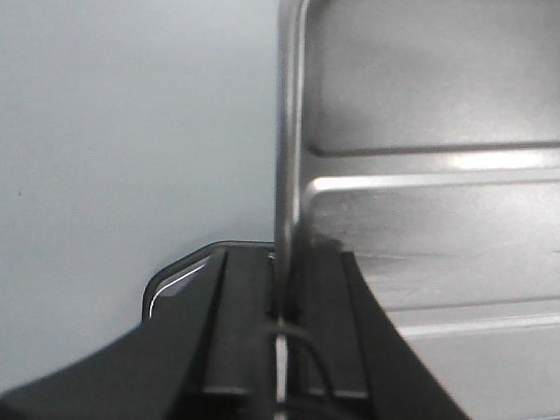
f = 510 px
Compute the depth of the tray seen at (470, 211) in camera coordinates. Give it in centimeters. Return JSON. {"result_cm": 16.0}
In this picture, how far from the camera is point (2, 235) (centimeters)? Return JSON. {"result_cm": 98.4}
Tell me the distance from the camera to point (555, 101). Give it in centimeters. Return JSON. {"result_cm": 14.5}
Pick the farther one: point (531, 413) or point (200, 16). Return JSON. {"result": "point (200, 16)"}
Give me the depth of point (492, 311). Give it in centimeters. Return JSON. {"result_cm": 17.5}
Can you tell me which is farther away, point (242, 32) or point (16, 393)? Return JSON. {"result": "point (242, 32)"}
